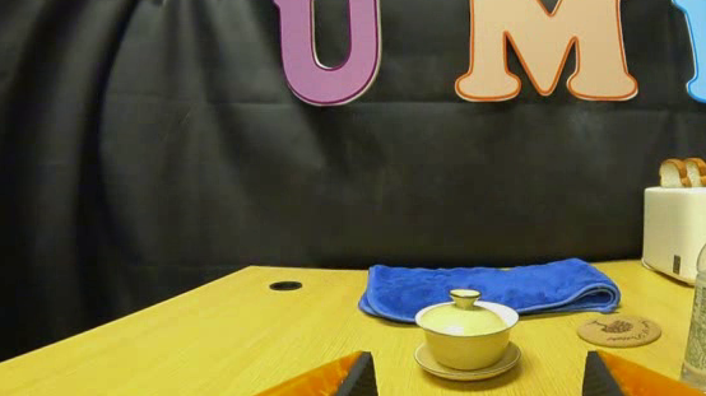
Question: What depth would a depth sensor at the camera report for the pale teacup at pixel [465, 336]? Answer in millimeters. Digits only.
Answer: 278

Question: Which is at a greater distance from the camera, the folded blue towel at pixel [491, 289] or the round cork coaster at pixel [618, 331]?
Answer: folded blue towel

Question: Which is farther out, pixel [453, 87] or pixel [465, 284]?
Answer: pixel [453, 87]

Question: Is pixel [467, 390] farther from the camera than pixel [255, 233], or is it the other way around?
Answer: pixel [255, 233]

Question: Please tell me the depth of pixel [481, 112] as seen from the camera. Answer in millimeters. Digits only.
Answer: 649

